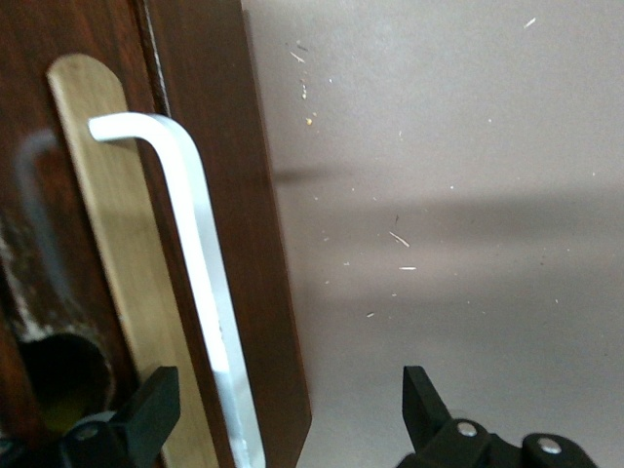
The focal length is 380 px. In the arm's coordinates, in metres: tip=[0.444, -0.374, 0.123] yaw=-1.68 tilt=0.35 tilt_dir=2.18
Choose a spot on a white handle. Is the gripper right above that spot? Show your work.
White handle: pixel (174, 146)
Going straight down, the gripper lands at: (346, 267)
Gap right in the image ≈ -0.028 m
Gap up in the image ≈ 0.102 m
Image right, in the arm's axes = (cos(yaw), sin(yaw)) = (cos(-1.68), sin(-1.68)) = (-0.109, -0.994)
Image up, in the arm's axes = (-sin(yaw), cos(yaw)) = (0.994, -0.109)
Move = gap right * image right + gap up * image up = -0.028 * (-0.109, -0.994) + 0.102 * (0.994, -0.109) = (0.104, 0.017) m
New position = tip + move = (0.444, -0.374) + (0.104, 0.017) = (0.548, -0.357) m
Length of the move = sqrt(0.104^2 + 0.017^2) = 0.105 m
Lined up (within 0.02 m)? 0.105 >= 0.02, so no
